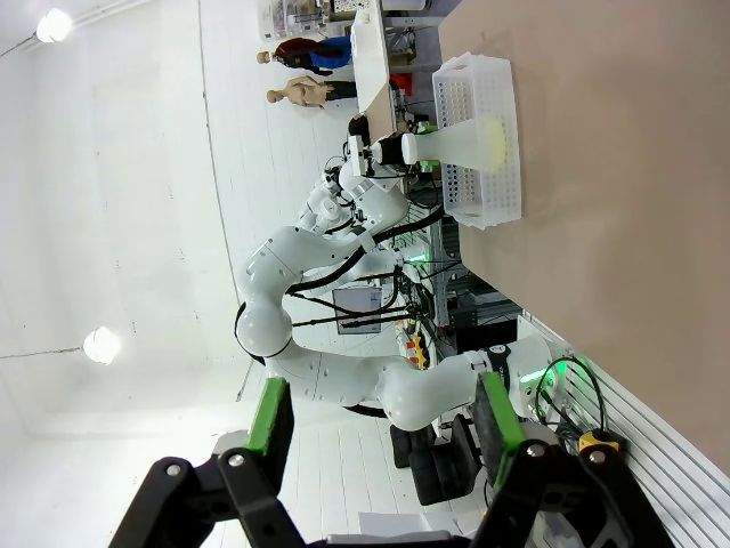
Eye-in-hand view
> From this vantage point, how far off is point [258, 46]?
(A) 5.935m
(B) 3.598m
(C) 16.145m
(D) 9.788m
(B)
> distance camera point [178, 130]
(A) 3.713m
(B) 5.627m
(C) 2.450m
(A)
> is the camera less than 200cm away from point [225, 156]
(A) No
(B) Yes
(A)
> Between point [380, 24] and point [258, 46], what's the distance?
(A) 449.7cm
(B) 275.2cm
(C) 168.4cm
(B)
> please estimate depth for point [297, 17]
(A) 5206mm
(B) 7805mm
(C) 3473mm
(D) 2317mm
(C)
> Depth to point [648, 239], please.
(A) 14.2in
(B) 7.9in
(A)
